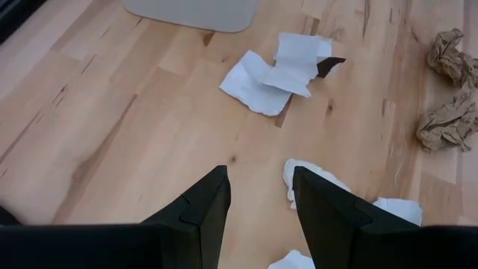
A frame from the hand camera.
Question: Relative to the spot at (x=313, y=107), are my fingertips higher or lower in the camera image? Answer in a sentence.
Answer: The fingertips are lower in the camera image.

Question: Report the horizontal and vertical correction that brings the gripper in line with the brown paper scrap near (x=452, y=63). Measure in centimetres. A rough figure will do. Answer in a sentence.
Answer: Translate 28 centimetres right and 4 centimetres up.

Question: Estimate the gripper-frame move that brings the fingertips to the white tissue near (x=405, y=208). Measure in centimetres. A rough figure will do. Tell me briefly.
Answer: 16 centimetres right, 10 centimetres down and 11 centimetres forward.

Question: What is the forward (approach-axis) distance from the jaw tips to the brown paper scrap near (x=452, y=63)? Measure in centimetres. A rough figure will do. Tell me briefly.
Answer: Around 25 centimetres to go.

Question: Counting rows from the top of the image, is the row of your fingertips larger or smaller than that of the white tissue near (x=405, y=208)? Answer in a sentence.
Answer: The row number is smaller for the fingertips.

